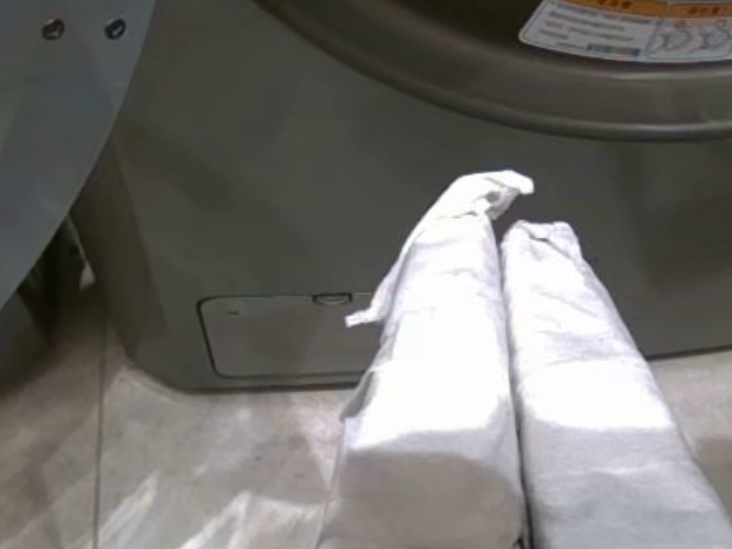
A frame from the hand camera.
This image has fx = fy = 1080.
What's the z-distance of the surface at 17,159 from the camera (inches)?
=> It's 14 in away.
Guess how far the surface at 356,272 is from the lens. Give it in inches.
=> Roughly 24 in from the viewpoint.
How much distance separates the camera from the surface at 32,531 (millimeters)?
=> About 711 mm.
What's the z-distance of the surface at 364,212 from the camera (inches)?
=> The camera is 22 in from the surface at 364,212.
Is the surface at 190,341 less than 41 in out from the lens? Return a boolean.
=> true
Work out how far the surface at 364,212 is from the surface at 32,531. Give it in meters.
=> Just about 0.33 m.
